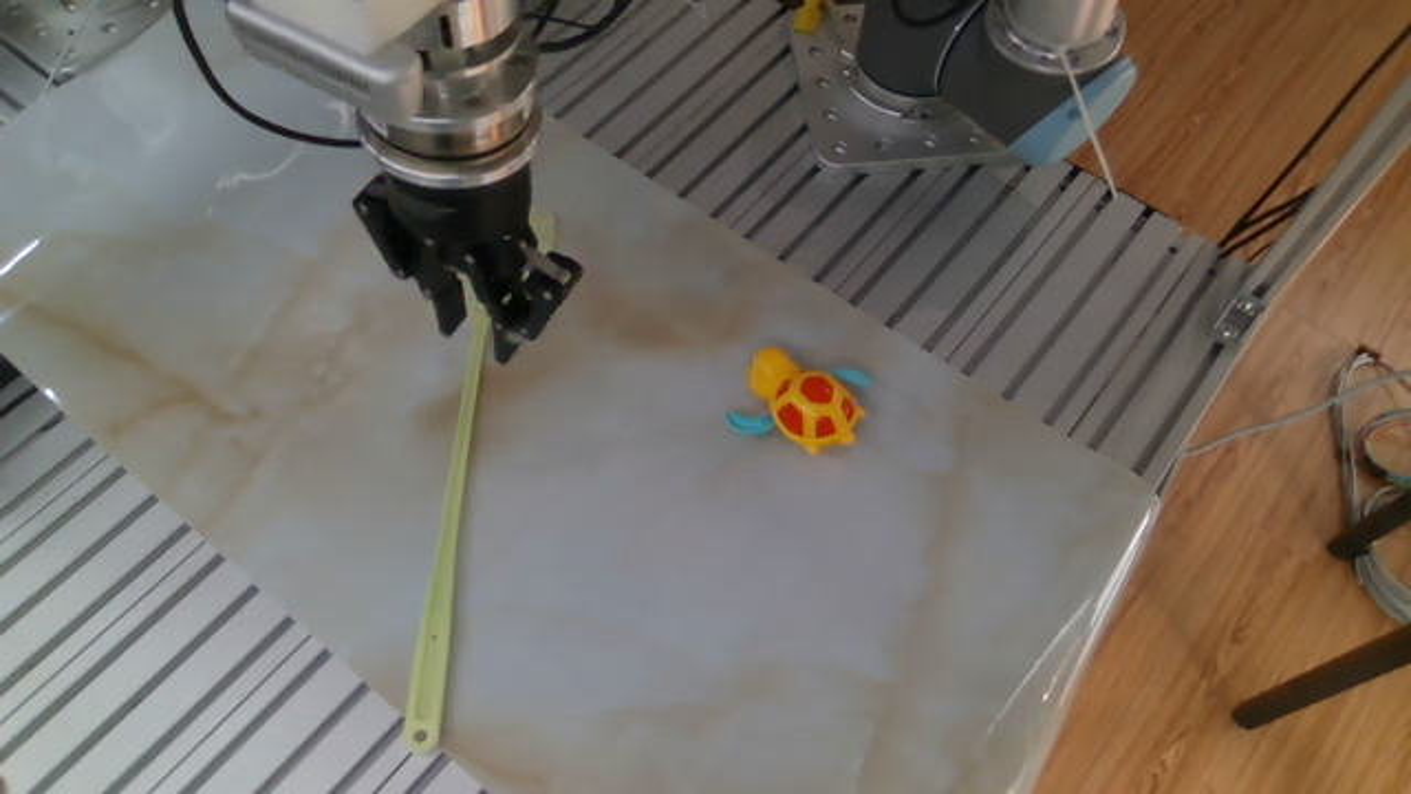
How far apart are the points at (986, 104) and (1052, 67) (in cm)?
8.1
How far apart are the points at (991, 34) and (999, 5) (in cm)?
2.4
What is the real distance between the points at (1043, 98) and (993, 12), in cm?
8.3
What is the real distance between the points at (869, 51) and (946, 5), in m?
0.102
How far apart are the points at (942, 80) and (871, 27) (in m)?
0.092
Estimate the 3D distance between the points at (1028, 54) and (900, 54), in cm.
15.2
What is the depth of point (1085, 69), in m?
0.827
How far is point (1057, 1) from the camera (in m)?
0.779
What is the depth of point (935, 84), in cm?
94.0
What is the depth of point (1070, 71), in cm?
82.7
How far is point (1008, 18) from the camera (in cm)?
83.0
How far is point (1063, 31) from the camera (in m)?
0.801
